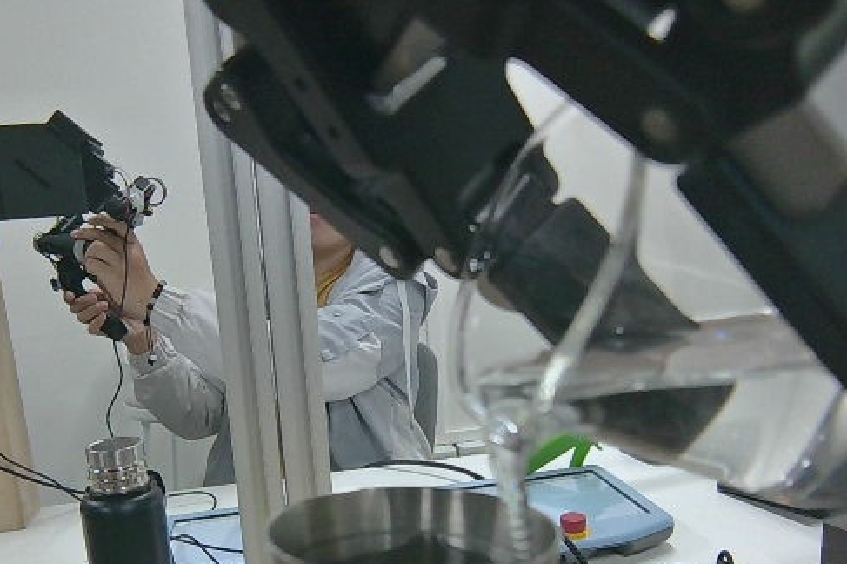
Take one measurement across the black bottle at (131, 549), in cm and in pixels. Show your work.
Physical size ≈ 6.6 cm
Edges: (88, 555), (168, 544)
Apparent size = √((168 − 88)² + (555 − 544)²) = 81 px
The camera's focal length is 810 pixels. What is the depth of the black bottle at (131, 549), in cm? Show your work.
Depth = focal length × physical size / apparent size = 810 × 6.6 / 81 = 66.0 cm
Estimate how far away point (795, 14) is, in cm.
10.0
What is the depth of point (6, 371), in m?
1.14
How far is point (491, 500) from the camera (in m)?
0.20
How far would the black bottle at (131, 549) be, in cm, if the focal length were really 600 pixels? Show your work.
Depth = focal length × physical size / apparent size = 600 × 6.6 / 81 = 48.9 cm
